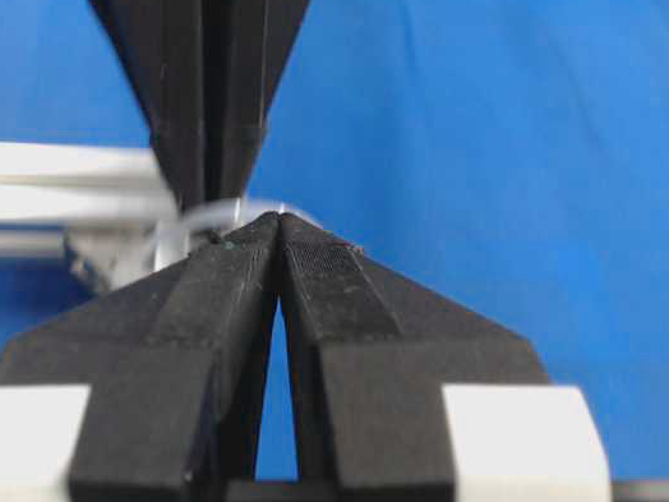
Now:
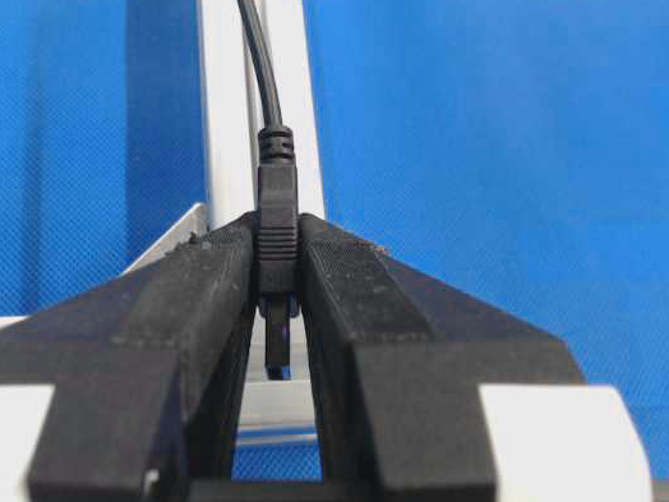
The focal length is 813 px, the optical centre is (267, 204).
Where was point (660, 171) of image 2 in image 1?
out of view
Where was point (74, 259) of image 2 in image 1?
out of view
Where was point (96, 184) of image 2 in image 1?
out of view
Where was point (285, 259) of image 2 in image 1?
moved
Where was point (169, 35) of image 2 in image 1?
out of view
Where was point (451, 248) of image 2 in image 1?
out of view
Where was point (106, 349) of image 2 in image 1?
on the gripper
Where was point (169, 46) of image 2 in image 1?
out of view
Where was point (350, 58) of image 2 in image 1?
out of view
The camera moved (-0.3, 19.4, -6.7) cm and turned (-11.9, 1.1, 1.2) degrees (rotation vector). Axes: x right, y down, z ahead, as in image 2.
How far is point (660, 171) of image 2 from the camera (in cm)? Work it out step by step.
Match in image 1: out of view, so can't triangulate
Depth by eye ≈ 26.6 cm
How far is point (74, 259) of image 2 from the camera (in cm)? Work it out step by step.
Match in image 1: out of view, so can't triangulate
Depth by eye ≈ 22.7 cm
